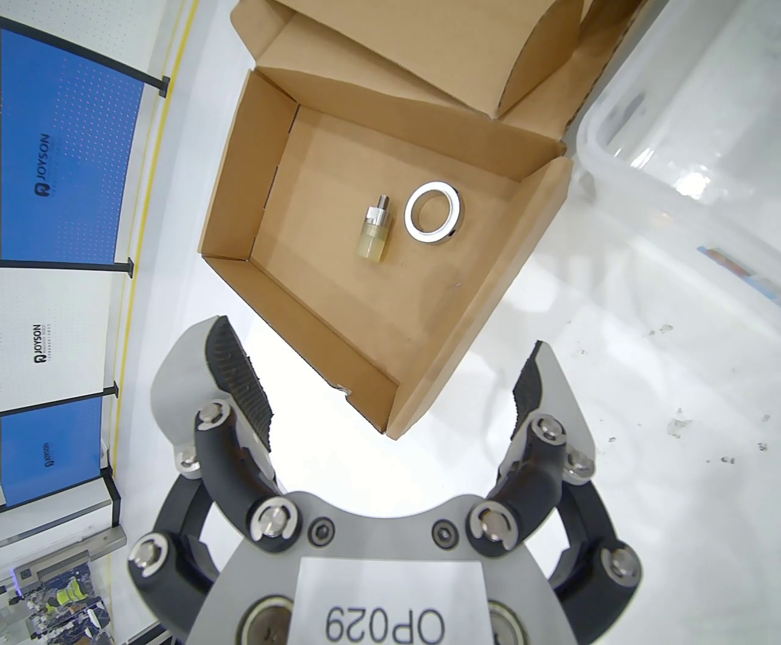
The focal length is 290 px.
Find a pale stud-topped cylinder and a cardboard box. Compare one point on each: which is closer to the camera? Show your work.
Pale stud-topped cylinder: pixel (373, 235), depth ≈ 26.9 cm
Cardboard box: pixel (244, 183), depth ≈ 33.8 cm
Depths: 26.9 < 33.8
Closer: pale stud-topped cylinder
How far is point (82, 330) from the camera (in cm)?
211.5
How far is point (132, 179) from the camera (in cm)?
177.5
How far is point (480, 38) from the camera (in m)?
0.17
